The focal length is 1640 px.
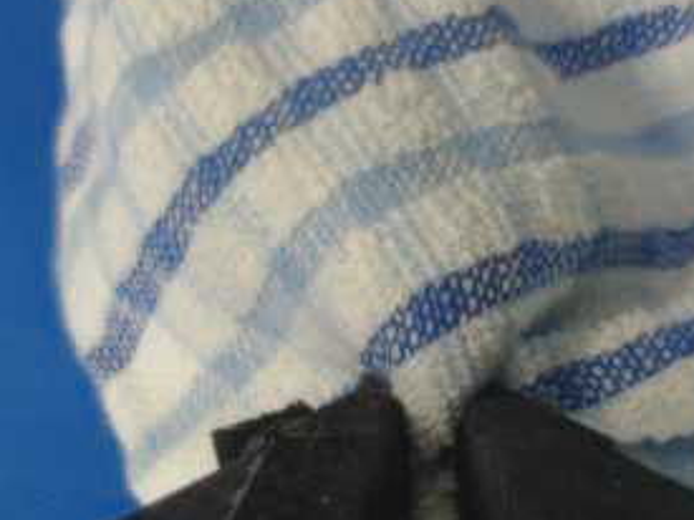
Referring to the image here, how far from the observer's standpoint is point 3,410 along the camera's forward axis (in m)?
0.252

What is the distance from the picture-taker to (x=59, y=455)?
0.822 ft

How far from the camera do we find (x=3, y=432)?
251 mm

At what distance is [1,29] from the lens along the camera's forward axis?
0.259 meters

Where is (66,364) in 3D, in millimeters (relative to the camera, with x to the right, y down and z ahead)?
(-43, 16, 252)

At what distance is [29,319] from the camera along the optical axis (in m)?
0.254

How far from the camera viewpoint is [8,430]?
0.824 ft

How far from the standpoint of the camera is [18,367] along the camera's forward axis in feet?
0.828

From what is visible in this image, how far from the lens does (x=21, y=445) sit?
0.251 metres

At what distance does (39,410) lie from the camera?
0.251 meters
